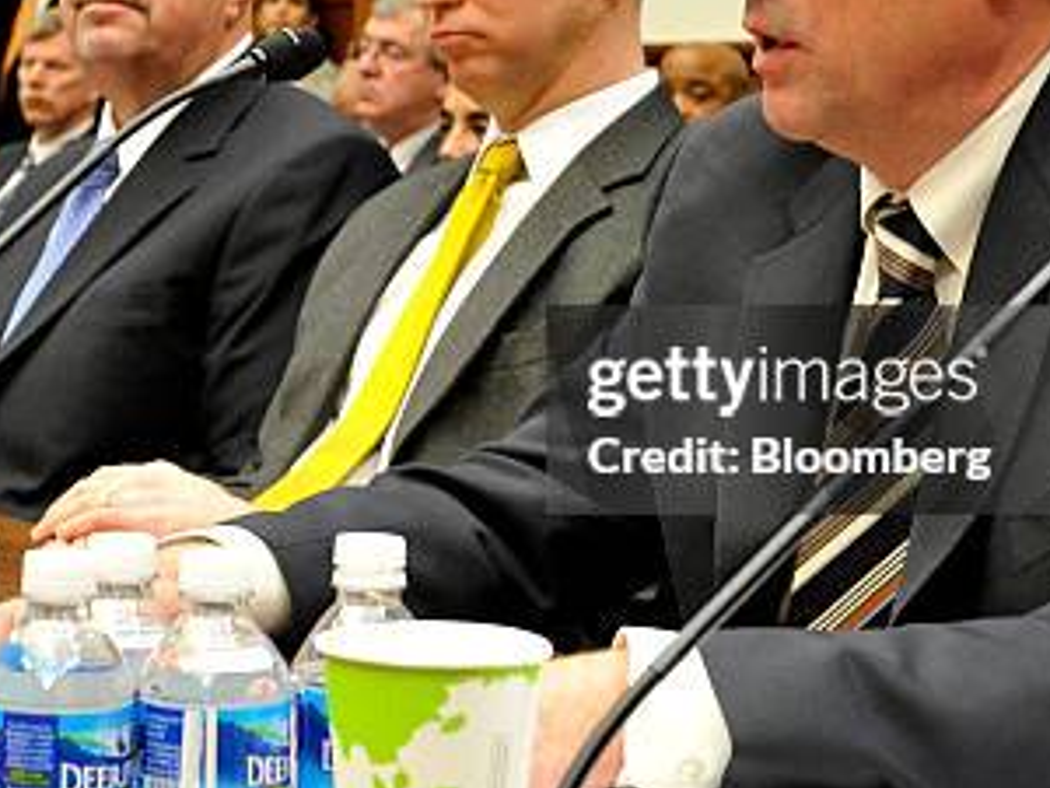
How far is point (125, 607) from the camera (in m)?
1.39
